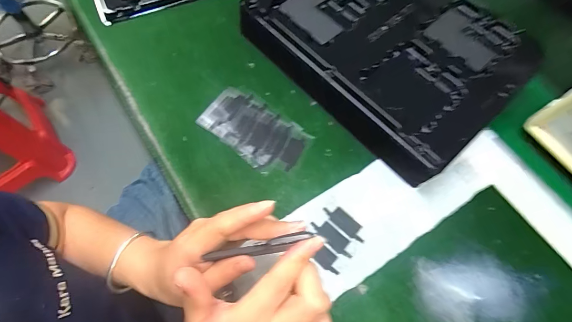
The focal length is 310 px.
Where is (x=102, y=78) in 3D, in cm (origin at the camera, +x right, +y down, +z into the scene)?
(-78.0, -35.3, 124.1)

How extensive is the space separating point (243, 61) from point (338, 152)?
17.1 centimetres

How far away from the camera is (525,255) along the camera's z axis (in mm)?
340

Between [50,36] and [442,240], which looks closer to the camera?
[442,240]

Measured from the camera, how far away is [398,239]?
0.333 meters

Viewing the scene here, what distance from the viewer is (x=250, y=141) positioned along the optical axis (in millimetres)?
353

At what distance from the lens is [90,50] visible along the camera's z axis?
119.1cm

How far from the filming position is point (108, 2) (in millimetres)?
396

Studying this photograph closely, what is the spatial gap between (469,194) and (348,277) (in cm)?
16.8

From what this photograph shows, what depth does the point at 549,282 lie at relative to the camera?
1.089ft

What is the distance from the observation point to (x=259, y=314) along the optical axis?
0.638ft

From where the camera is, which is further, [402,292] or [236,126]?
[236,126]

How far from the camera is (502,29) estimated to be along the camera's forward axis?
0.386 meters

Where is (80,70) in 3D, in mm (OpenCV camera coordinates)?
(-861, -378, 1215)

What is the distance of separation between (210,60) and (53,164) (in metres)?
0.998

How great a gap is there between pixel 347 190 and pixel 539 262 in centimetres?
20.2

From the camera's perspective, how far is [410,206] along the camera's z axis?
348mm

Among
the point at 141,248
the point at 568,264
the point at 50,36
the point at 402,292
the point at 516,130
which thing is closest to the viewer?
the point at 141,248

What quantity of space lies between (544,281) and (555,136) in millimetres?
156

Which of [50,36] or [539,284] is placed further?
[50,36]

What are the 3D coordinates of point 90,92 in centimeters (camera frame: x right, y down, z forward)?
(-84.7, -29.5, 125.8)

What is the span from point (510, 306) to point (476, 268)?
4.2 centimetres

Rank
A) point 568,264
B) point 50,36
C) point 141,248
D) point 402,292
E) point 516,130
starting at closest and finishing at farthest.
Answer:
point 141,248 < point 402,292 < point 568,264 < point 516,130 < point 50,36
